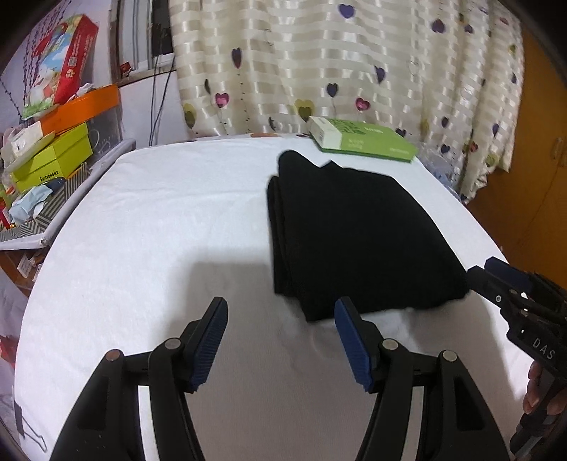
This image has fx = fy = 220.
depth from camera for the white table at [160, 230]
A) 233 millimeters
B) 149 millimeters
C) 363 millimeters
A) 233 millimeters
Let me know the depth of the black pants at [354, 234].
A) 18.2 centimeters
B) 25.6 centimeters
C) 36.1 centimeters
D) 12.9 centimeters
A) 18.2 centimeters
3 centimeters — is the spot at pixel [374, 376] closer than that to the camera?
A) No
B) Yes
A) No
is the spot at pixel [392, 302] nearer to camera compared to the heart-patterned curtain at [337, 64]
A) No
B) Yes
B) Yes
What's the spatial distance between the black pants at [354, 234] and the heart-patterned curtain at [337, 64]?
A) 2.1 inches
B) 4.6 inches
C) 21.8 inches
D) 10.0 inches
C) 21.8 inches
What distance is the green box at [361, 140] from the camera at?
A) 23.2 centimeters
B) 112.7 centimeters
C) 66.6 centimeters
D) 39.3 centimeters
D) 39.3 centimeters
